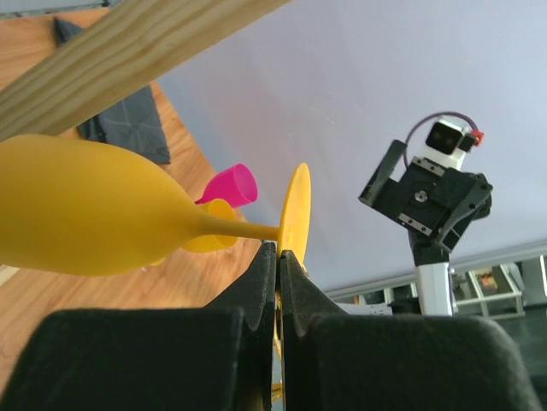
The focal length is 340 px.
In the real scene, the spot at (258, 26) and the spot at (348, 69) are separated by 8.7 in, point to point.
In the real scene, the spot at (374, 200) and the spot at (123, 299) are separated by 16.5 in, point to point.
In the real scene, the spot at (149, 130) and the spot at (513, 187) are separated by 34.6 in, point to point.
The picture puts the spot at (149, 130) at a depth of 26.1 in.
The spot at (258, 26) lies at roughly 28.8 in from the camera.
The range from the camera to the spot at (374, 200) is 18.7 in.
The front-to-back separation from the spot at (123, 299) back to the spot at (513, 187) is 12.2 in.
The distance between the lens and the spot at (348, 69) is 29.5 in.
